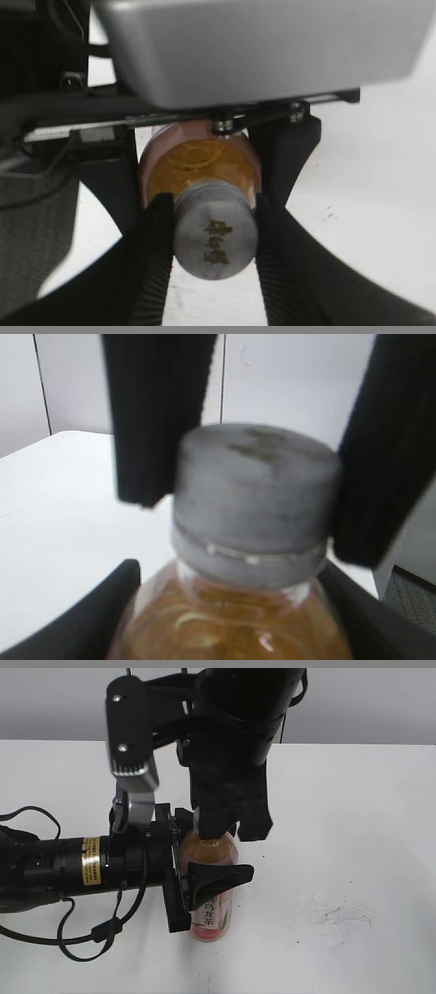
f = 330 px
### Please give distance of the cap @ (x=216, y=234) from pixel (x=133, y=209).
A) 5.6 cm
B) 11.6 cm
A)

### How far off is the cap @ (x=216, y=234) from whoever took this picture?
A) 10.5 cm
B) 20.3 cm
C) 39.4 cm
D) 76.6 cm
A)

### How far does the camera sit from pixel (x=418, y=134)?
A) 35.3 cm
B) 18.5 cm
A)

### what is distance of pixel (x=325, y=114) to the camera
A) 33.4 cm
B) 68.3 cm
A)

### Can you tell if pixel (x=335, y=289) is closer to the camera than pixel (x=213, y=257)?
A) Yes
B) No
A)

